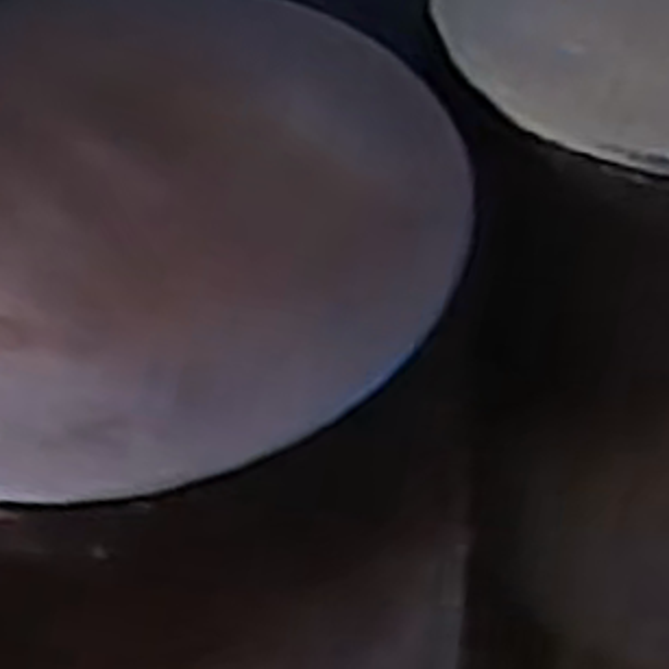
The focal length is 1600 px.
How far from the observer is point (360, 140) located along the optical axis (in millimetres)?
884

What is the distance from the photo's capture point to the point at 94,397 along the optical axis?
0.76m

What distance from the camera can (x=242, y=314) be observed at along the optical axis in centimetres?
80.3

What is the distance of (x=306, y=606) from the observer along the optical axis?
0.88 meters

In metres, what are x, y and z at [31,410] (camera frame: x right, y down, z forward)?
(-0.141, 0.036, 0.754)

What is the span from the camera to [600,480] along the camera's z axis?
3.361ft

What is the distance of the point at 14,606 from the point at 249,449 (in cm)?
15.3

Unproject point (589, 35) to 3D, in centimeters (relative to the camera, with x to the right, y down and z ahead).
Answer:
(14.8, -17.4, 92.6)

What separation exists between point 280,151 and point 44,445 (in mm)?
231

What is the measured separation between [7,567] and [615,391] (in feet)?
1.29

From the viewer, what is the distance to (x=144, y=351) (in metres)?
0.78

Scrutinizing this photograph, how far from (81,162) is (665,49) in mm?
339

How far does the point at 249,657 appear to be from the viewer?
2.926ft

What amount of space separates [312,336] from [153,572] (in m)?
0.14

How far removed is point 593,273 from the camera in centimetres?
88.8

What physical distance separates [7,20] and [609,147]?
35.0 centimetres

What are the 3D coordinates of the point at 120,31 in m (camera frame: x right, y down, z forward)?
(-0.123, -0.175, 0.932)

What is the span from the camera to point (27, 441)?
73.9cm
